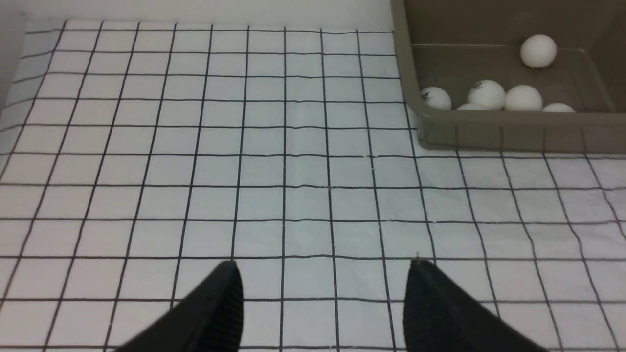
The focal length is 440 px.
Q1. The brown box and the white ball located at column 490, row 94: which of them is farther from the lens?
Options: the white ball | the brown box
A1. the brown box

